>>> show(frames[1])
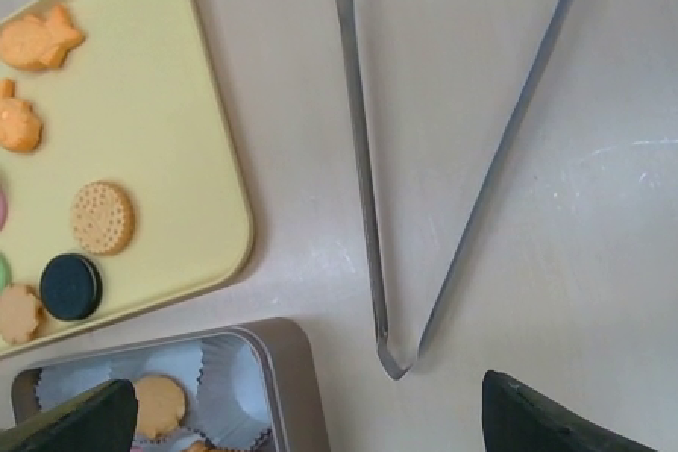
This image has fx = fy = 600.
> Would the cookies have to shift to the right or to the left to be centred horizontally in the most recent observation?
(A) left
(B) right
(B) right
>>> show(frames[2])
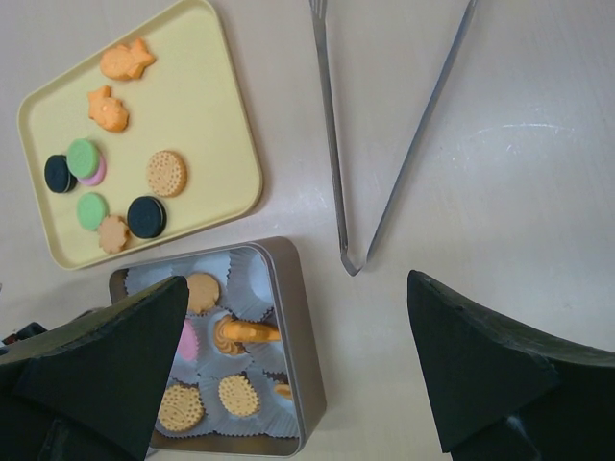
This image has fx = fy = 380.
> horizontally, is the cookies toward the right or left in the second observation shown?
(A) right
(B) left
(B) left
